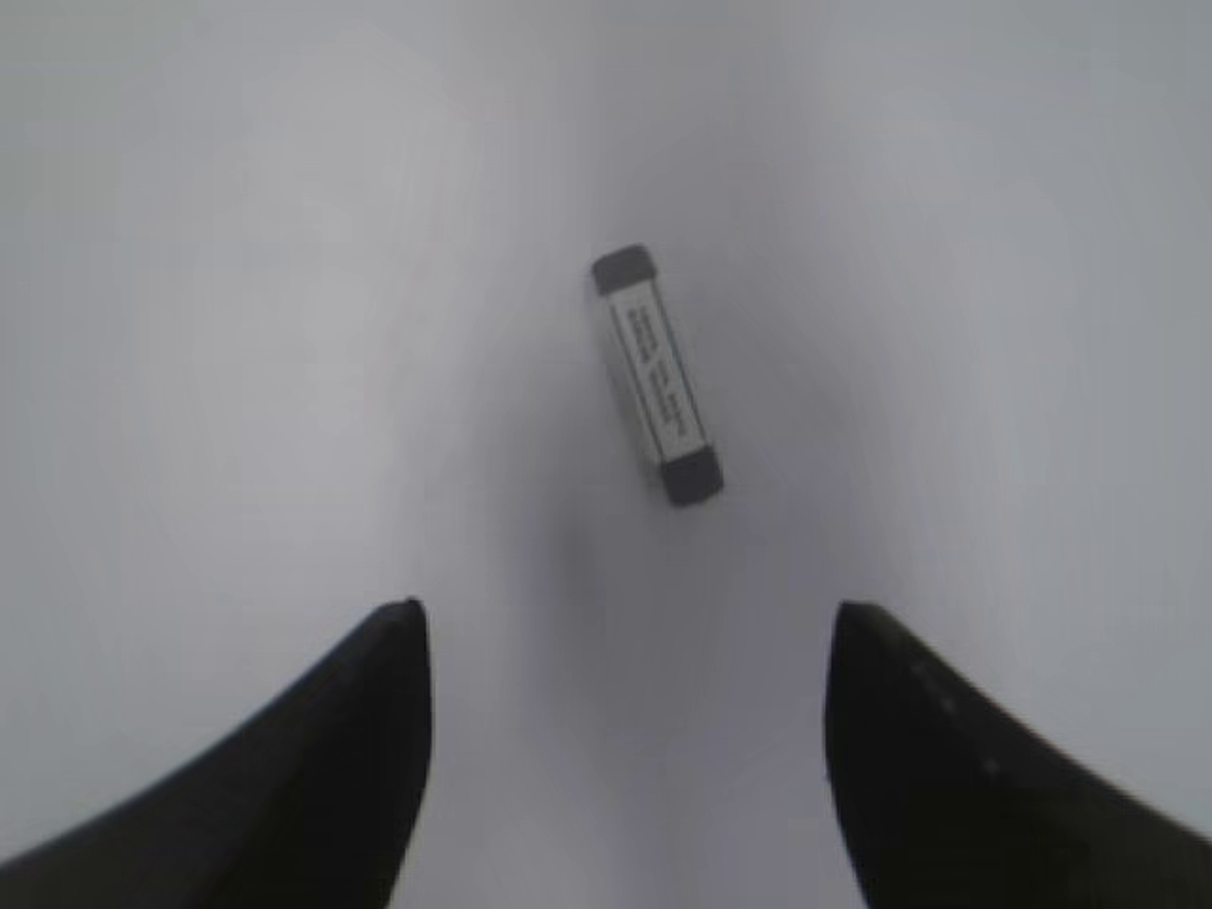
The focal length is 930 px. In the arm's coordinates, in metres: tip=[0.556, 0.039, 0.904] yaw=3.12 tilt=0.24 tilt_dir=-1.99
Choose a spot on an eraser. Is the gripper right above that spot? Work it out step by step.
Eraser: at (675, 440)
Where the gripper would land: (573, 485)
Error right in the image ≈ 0.026 m
Error up in the image ≈ 0.014 m
Image right, in the arm's axes = (cos(yaw), sin(yaw)) = (cos(3.12), sin(3.12)) = (-1.000, 0.022)
Image up, in the arm's axes = (-sin(yaw), cos(yaw)) = (-0.022, -1.000)
Move = error right × image right + error up × image up = 0.026 × (-1.000, 0.022) + 0.014 × (-0.022, -1.000) = (-0.026, -0.013) m
New position = tip + move = (0.556, 0.039) + (-0.026, -0.013) = (0.530, 0.026) m
Length of the move = √((-0.026)² + (-0.013)²) = 0.029 m
Lined up (within 0.02 m)? 0.029 ≥ 0.02, so no
